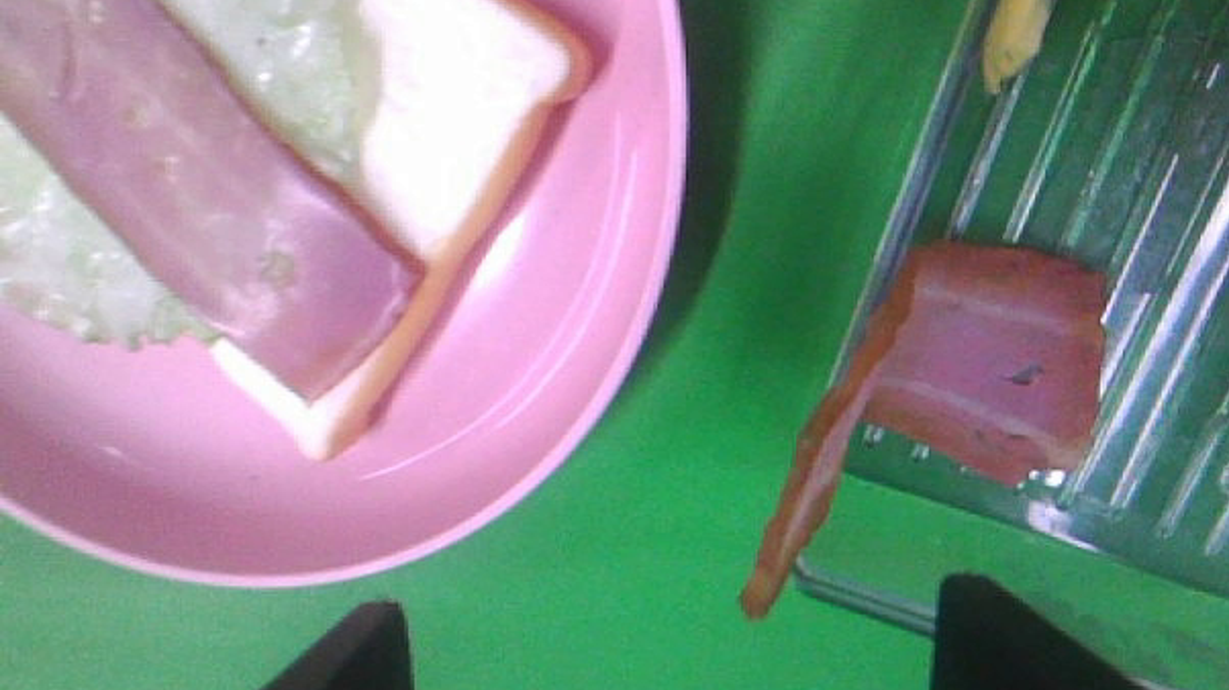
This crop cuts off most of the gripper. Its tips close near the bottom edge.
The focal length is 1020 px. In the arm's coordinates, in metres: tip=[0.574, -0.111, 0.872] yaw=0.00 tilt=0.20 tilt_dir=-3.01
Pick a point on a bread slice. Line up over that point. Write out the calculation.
Bread slice: pixel (478, 66)
Going straight down, the gripper lands at: (748, 337)
Error right in the image ≈ -0.056 m
Error up in the image ≈ 0.058 m
Image right, in the arm's axes = (cos(yaw), sin(yaw)) = (cos(0.00), sin(0.00)) = (1.000, 0.000)
Image up, in the arm's axes = (-sin(yaw), cos(yaw)) = (0.000, 1.000)
Move = error right × image right + error up × image up = -0.056 × (1.000, 0.000) + 0.058 × (0.000, 1.000) = (-0.056, 0.058) m
Target = tip + move = (0.574, -0.111) + (-0.056, 0.058) = (0.518, -0.053) m
Length of the move = √((-0.056)² + 0.058²) = 0.081 m
Already lined up (within 0.02 m)? 0.081 ≥ 0.02, so no
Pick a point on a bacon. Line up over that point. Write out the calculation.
Bacon: pixel (111, 88)
Going straight down, the gripper lands at: (748, 337)
Error right in the image ≈ -0.135 m
Error up in the image ≈ 0.051 m
Image right, in the arm's axes = (cos(yaw), sin(yaw)) = (cos(0.00), sin(0.00)) = (1.000, 0.000)
Image up, in the arm's axes = (-sin(yaw), cos(yaw)) = (0.000, 1.000)
Move = error right × image right + error up × image up = -0.135 × (1.000, 0.000) + 0.051 × (0.000, 1.000) = (-0.135, 0.051) m
Target = tip + move = (0.574, -0.111) + (-0.135, 0.051) = (0.439, -0.060) m
Length of the move = √((-0.135)² + 0.051²) = 0.144 m
Already lined up (within 0.02 m)? 0.144 ≥ 0.02, so no
